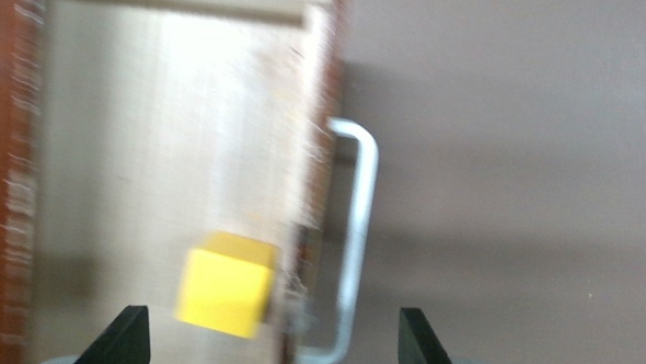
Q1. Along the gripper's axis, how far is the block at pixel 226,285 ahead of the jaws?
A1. Close to 89 millimetres.

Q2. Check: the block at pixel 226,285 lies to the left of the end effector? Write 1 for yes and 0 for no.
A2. 1

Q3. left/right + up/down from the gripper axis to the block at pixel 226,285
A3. Move the gripper 36 millimetres left and 21 millimetres down.

